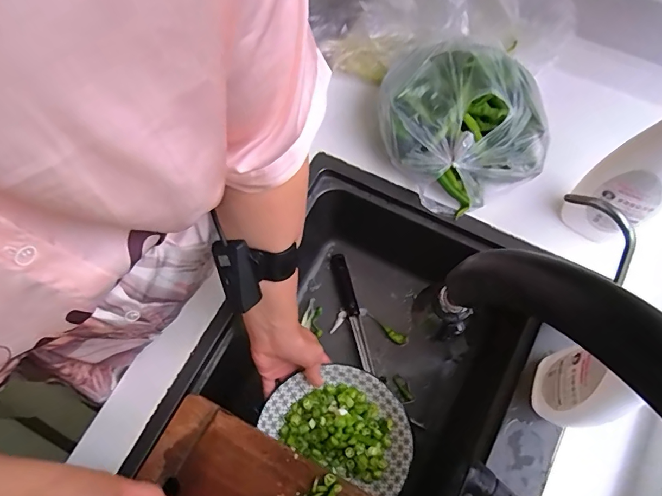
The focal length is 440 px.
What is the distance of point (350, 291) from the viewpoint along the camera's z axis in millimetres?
788

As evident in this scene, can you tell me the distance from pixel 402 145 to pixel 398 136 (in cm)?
1.2

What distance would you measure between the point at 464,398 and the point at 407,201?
0.392 metres

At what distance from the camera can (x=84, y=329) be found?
0.392 meters

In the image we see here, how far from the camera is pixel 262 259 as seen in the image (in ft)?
1.444

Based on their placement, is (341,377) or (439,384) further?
(439,384)

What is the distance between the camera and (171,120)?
25.0 centimetres

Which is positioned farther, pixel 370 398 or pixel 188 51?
pixel 370 398

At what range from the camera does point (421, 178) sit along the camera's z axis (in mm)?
631

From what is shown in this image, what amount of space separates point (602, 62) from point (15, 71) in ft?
2.496

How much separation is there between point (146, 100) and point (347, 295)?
59.4cm

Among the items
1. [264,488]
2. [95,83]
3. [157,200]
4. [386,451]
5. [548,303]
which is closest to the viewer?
[548,303]

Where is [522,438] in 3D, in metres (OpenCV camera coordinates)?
(0.238, 0.239, 0.525)

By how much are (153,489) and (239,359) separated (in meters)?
0.447

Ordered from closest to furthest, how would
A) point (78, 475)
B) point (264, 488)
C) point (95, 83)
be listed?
point (95, 83), point (78, 475), point (264, 488)

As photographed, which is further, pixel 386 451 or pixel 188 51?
pixel 386 451

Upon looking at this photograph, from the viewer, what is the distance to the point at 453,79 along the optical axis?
0.575 m

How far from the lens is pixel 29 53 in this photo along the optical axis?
0.181 meters

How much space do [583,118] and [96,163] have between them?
788mm

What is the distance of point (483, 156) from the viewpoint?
1.945 feet

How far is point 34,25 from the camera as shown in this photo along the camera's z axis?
17.6cm

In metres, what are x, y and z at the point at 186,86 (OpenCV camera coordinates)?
(-0.078, -0.086, 0.245)

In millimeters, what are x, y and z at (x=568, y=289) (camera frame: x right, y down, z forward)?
(96, 18, 177)
